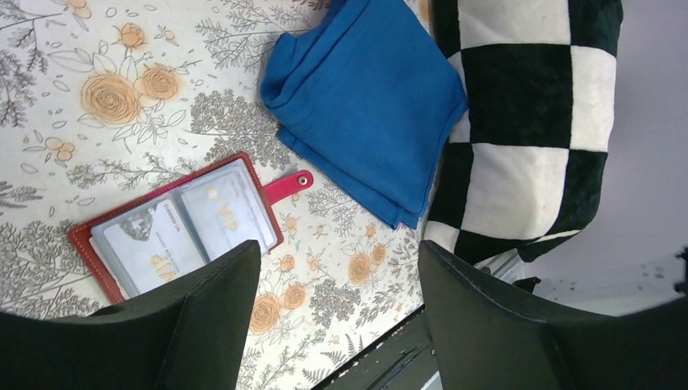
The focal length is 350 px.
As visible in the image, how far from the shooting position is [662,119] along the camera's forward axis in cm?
63.5

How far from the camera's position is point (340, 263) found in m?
0.439

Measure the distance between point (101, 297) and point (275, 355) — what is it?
181mm

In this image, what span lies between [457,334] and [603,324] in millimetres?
60

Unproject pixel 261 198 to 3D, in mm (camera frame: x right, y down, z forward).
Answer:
(-85, 0, 352)

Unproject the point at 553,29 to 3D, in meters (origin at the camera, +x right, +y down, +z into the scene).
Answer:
(0.303, -0.246, 0.502)

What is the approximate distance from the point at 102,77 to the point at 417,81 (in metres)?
0.377

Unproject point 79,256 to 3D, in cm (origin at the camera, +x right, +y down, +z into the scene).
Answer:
(-19.7, 4.3, 25.5)

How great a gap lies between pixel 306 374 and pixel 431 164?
33.6cm

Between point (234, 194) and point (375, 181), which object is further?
point (375, 181)

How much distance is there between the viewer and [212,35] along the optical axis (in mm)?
325

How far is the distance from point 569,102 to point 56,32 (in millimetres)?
606

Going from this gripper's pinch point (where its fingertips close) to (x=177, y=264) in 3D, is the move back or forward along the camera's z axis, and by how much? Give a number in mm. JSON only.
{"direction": "forward", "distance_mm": 140}

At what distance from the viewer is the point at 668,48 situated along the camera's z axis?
60.9cm

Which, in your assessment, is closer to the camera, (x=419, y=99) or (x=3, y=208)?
(x=3, y=208)

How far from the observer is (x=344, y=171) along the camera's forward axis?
16.73 inches

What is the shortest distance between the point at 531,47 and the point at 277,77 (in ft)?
1.271

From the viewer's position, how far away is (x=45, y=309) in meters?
0.242

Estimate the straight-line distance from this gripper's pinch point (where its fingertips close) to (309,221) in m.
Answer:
0.260

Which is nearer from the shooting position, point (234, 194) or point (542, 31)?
point (234, 194)

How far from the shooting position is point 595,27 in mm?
514

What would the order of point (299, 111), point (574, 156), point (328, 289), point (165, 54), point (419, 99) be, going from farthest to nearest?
point (574, 156) → point (419, 99) → point (328, 289) → point (299, 111) → point (165, 54)

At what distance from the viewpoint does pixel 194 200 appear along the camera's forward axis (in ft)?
0.989

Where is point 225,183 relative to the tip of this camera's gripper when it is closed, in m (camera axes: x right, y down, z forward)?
(-0.109, -0.033, 0.172)

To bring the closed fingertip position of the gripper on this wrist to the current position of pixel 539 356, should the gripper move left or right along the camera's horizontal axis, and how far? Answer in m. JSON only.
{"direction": "right", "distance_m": 0.035}

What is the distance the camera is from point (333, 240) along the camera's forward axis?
43.0cm

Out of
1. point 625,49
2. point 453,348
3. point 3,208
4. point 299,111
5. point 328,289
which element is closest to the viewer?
point 453,348
